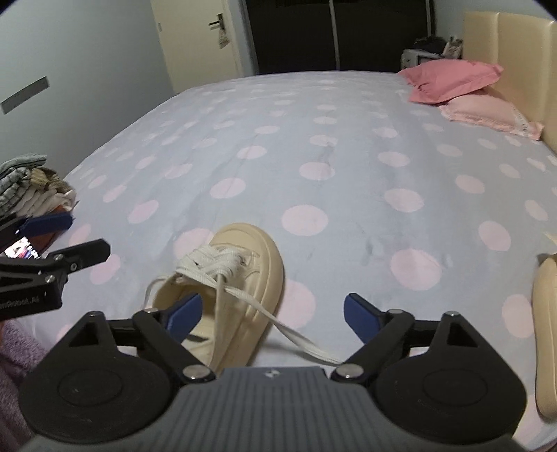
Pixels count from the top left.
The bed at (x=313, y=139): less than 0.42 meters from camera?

No.

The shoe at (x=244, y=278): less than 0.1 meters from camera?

No.

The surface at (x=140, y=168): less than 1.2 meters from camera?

Yes.

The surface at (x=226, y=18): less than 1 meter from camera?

No.

